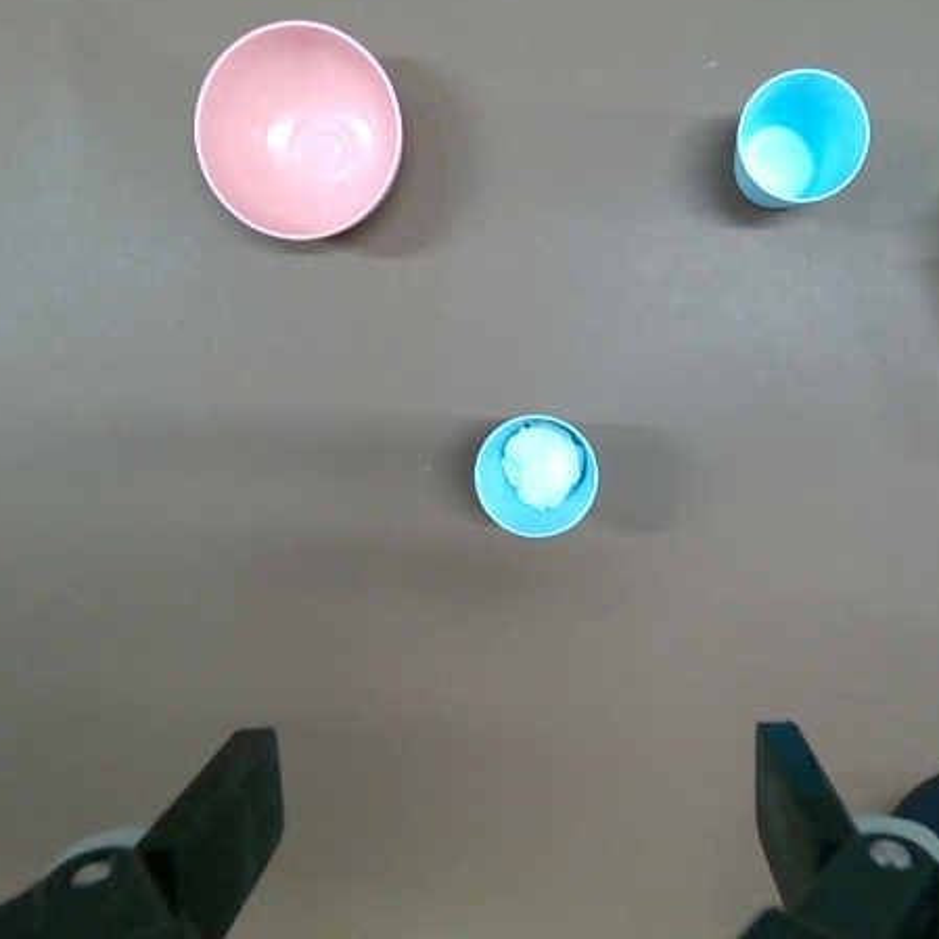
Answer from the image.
The bowl at (298, 124) width? (in centimeters) No need to be exact. Number only.

13

i need the depth for the bowl at (298, 124)
(in centimeters) No need to be exact. Number only.

55

From this vantage point, how far off is the blue cup at (804, 132)? (in centimeters) No need to be exact. Number only.

54

